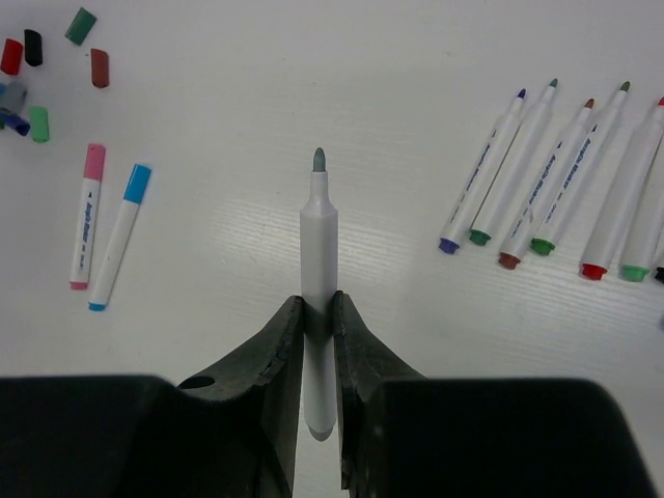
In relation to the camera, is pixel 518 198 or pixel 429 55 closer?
pixel 518 198

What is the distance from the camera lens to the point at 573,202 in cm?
23.8

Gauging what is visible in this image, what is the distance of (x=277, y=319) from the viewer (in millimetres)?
118

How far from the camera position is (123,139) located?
1.105 feet

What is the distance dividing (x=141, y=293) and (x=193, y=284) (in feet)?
0.153

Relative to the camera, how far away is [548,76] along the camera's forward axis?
25.4cm

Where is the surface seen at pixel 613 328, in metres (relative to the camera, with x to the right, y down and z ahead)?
(0.158, 0.043, 0.229)

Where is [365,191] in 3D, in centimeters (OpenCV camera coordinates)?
(2.1, -4.1, 27.7)

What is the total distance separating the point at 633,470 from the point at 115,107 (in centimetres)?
39.9

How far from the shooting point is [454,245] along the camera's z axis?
0.253m

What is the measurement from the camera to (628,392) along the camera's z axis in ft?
0.735

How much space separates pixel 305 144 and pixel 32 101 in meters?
0.272

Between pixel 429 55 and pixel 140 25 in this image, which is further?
pixel 140 25

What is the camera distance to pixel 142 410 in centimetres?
3.3

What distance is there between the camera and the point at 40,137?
0.355 meters

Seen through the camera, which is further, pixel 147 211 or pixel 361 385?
pixel 147 211

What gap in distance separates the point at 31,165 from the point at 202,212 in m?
0.184

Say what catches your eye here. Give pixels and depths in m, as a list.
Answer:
- blue-capped pen [119,238]: 0.320 m
- uncapped pen [317,244]: 0.129 m
- pink-capped pen [82,215]: 0.331 m
